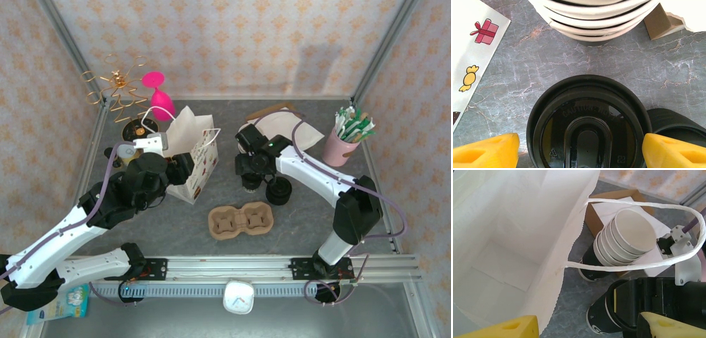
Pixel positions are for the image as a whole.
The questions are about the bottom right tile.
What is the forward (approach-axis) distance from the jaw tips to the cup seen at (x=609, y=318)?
Roughly 20.5 cm.

